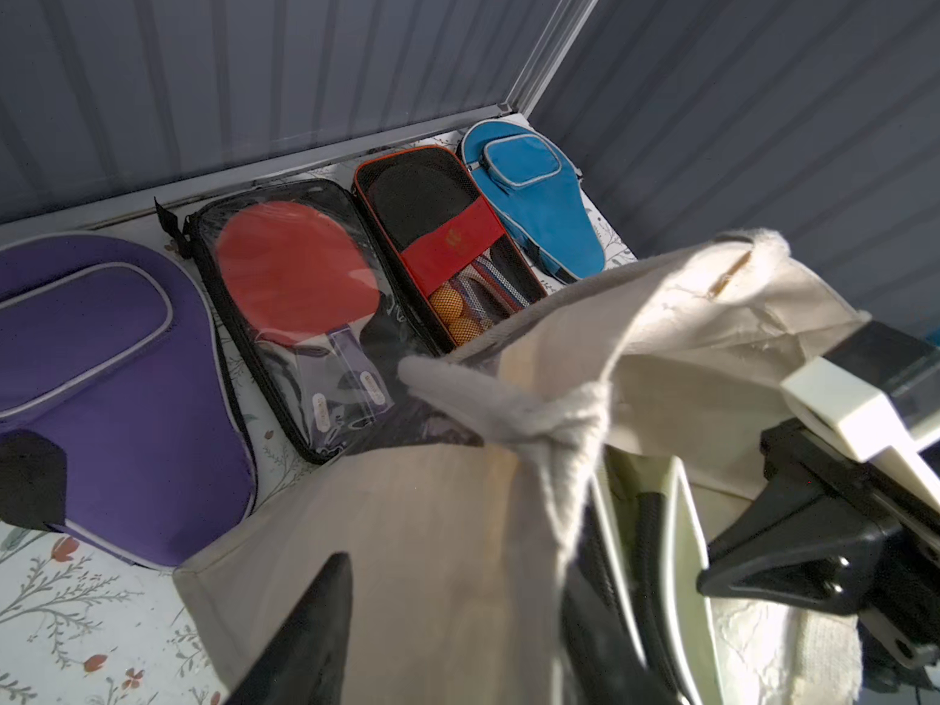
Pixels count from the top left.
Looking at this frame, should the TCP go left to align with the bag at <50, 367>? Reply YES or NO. YES
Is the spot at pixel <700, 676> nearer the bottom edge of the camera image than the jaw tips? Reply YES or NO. YES
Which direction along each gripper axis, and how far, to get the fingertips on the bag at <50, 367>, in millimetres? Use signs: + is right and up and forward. -298, -69, 204
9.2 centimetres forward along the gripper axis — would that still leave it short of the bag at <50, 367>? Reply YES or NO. YES
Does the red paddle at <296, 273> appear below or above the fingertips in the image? above
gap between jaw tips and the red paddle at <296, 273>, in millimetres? 367
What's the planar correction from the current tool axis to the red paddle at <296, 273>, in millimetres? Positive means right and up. -148, -43
